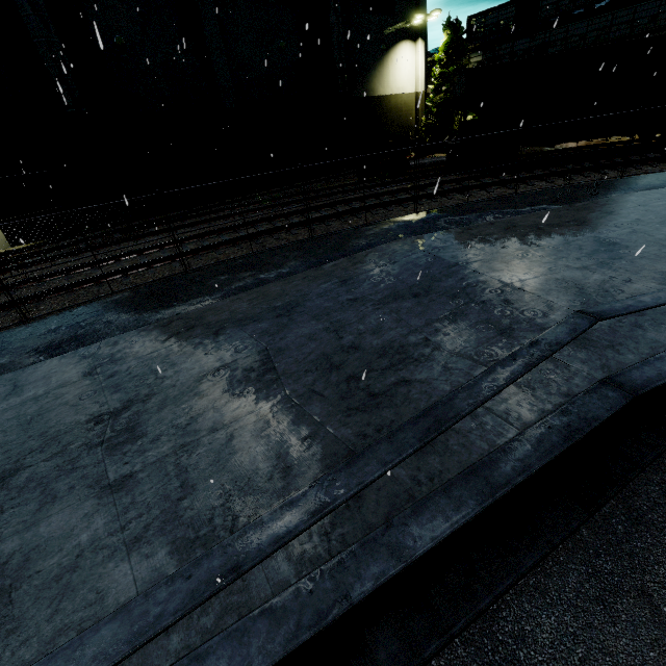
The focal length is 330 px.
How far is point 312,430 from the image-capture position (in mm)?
3547

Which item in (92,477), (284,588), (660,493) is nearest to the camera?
(284,588)

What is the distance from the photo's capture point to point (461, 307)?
5352 mm

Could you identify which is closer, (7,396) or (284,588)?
(284,588)

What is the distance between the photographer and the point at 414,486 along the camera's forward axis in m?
2.86

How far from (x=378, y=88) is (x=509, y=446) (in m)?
33.5

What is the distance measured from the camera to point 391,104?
29875 mm

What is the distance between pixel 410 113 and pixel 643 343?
115 feet

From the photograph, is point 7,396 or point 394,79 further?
point 394,79

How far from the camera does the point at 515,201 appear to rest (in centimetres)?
1145

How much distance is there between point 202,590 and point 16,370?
5.54 meters

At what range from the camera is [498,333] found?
4.60m

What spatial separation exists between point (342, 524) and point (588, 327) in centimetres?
408

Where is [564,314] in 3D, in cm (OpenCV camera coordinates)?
(332, -26, 477)

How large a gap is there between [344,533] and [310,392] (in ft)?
5.66

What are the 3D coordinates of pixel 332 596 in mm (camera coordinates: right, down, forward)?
(-3, 1773, 2238)

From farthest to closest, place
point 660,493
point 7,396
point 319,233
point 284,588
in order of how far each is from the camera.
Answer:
point 319,233
point 7,396
point 660,493
point 284,588

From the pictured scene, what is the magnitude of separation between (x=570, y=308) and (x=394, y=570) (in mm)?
4477

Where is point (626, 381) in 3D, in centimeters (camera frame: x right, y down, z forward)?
(311, 51, 352)

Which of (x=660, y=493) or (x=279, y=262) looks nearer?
(x=660, y=493)

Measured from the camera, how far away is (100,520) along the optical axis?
2973 millimetres

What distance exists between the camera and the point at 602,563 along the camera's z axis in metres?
2.42

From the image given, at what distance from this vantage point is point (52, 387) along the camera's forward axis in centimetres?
496
